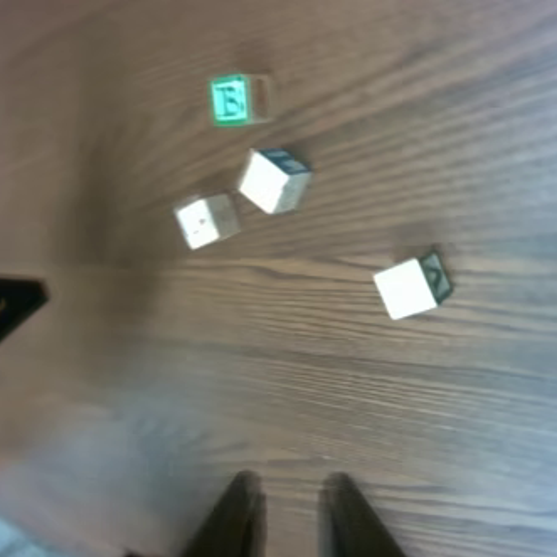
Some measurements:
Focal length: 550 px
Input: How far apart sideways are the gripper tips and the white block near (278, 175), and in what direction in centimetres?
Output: 0.9 cm to the left
